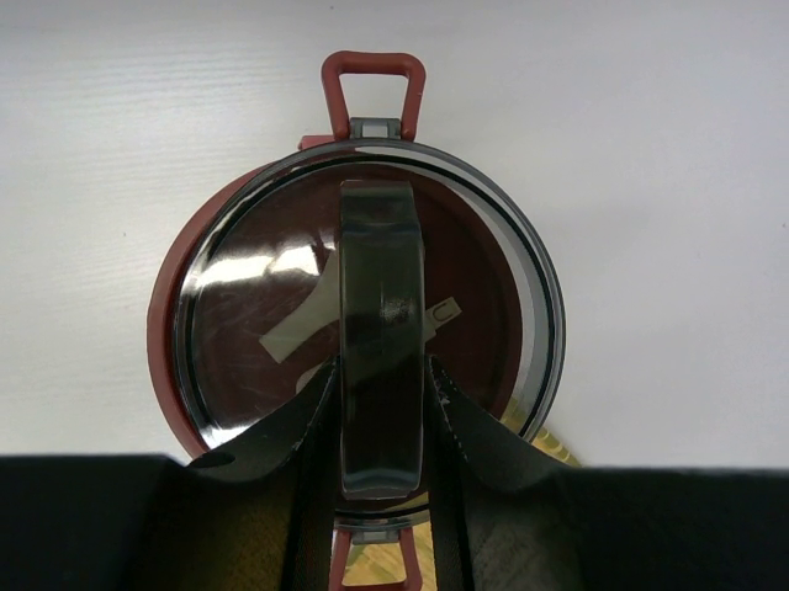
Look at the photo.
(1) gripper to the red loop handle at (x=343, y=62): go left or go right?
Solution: left
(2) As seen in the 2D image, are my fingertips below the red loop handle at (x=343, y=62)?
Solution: yes
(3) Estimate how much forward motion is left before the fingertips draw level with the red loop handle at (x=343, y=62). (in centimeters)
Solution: 9.9
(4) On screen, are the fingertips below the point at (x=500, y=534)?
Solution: no
